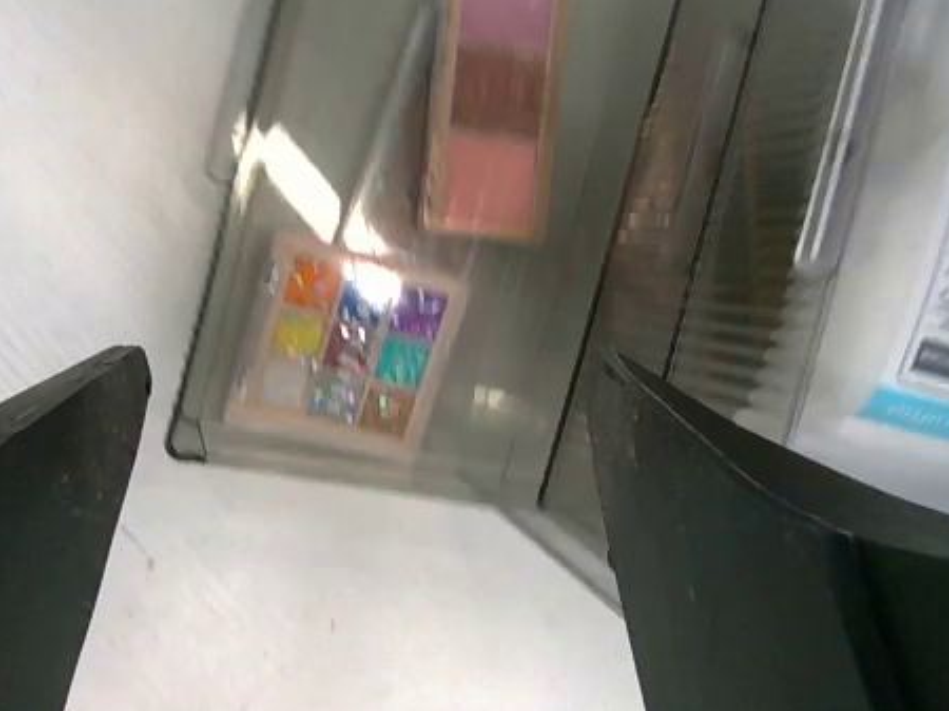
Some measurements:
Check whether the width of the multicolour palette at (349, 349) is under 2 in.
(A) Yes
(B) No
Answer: (B)
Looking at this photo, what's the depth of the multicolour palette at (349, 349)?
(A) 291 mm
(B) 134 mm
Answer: (A)
